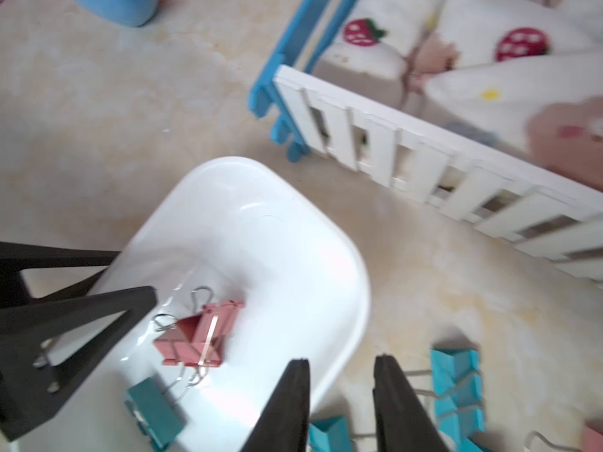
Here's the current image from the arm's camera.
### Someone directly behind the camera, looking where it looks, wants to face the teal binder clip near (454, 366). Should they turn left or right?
Right.

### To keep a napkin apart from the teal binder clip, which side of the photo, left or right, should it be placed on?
Left.

